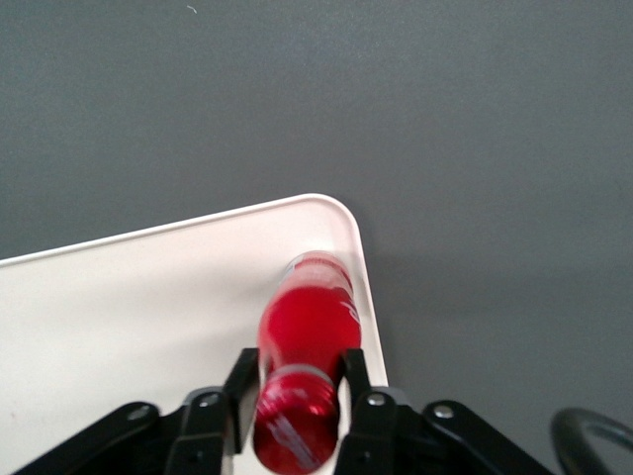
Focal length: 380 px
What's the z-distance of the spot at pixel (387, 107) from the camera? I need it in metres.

Approximately 0.268 metres.

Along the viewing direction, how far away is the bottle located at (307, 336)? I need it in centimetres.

Roughly 14.3 centimetres from the viewpoint.

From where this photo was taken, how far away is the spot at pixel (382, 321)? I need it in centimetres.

Around 30.6 centimetres.

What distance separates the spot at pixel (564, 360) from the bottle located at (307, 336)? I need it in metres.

Close to 0.291 metres.

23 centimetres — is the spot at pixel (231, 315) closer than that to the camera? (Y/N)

N

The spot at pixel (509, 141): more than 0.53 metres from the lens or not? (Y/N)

N

